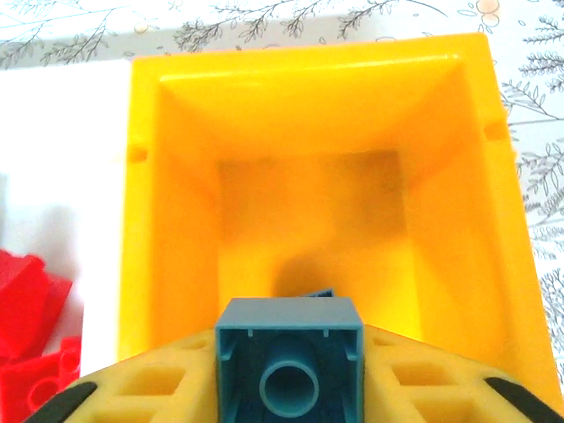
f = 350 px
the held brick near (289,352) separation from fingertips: 2.1 cm
